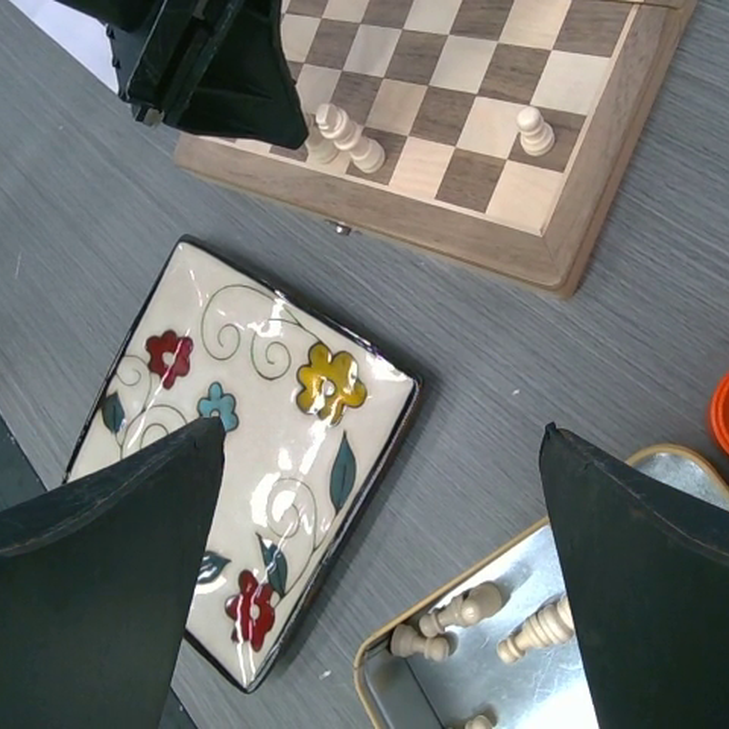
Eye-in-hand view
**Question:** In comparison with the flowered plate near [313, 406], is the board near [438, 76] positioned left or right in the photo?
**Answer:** right

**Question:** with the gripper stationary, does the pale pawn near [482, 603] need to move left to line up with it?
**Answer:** yes

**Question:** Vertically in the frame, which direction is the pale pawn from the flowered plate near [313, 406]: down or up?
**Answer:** down

